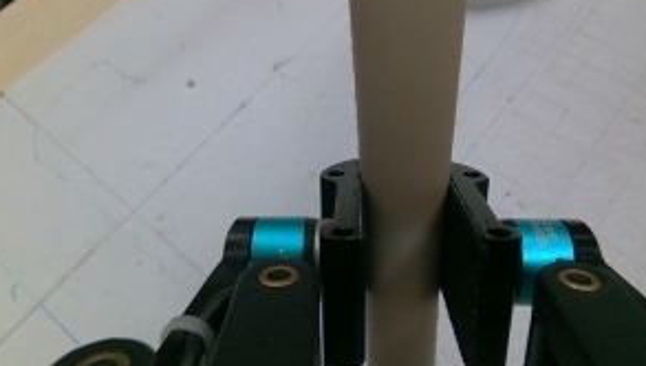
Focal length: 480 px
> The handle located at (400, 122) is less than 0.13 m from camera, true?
Yes
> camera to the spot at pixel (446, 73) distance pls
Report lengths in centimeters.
7.6
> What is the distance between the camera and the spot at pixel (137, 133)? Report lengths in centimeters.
29.6
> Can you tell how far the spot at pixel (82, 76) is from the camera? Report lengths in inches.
12.5
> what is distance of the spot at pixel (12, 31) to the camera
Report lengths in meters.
0.349
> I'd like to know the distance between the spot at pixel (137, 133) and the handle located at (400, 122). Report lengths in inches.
9.9
